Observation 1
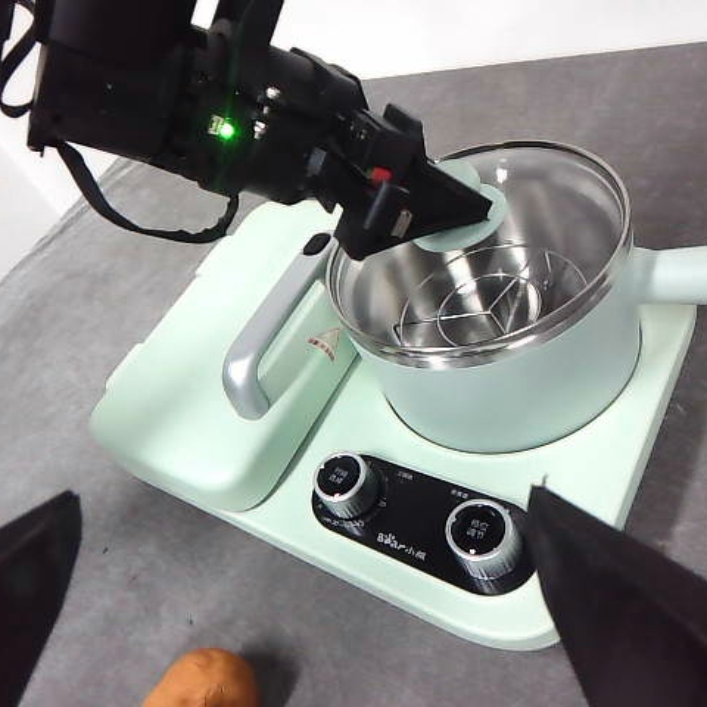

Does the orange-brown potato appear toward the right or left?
left

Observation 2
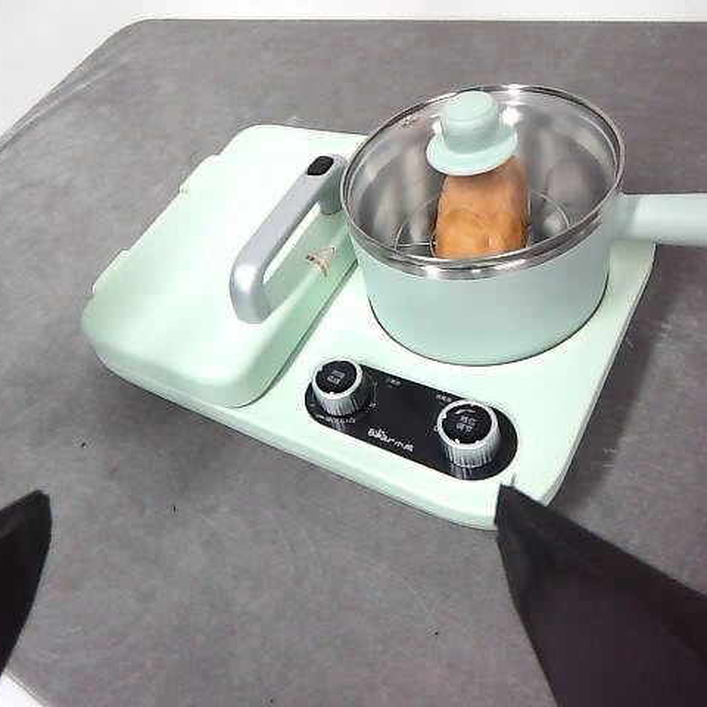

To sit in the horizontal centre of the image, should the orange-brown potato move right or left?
left

